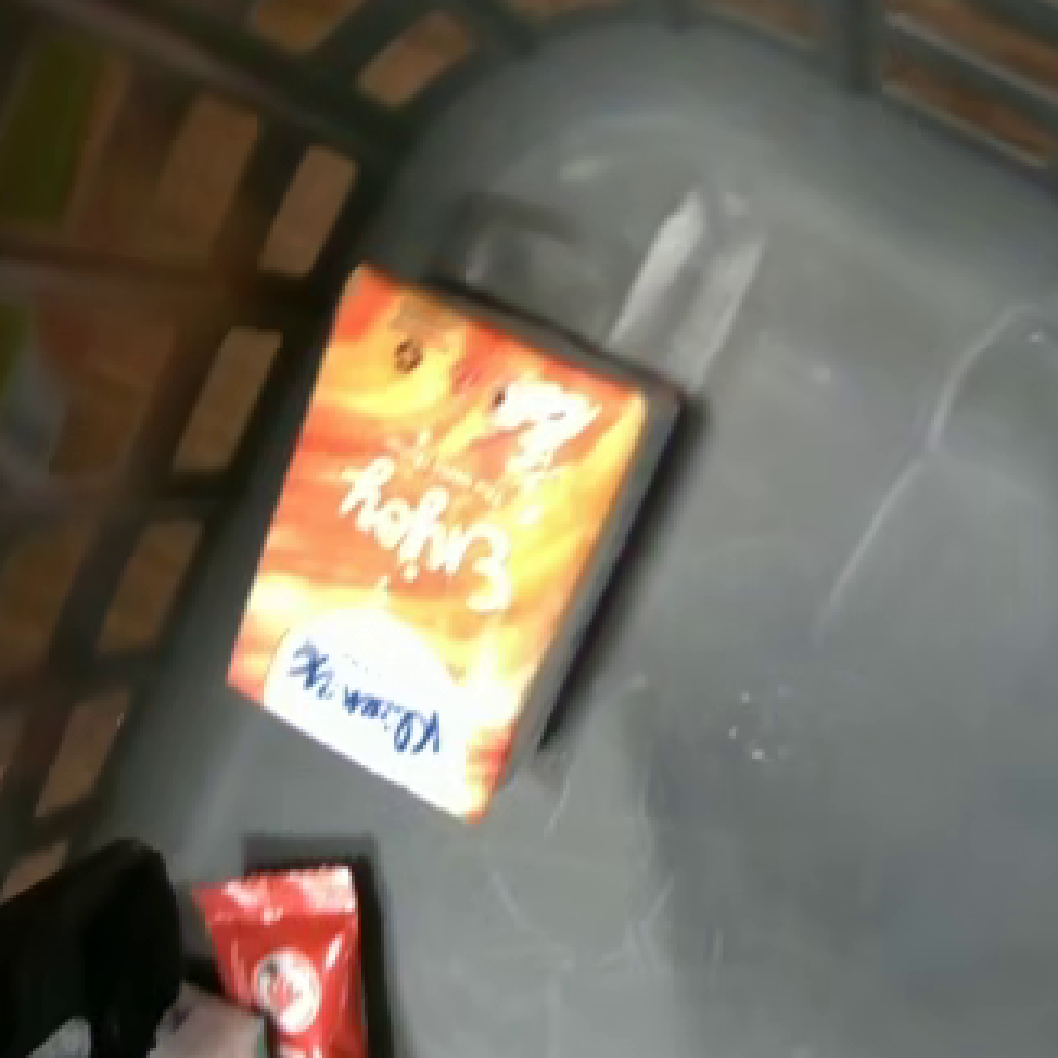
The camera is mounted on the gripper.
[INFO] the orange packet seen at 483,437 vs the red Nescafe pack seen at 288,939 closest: orange packet
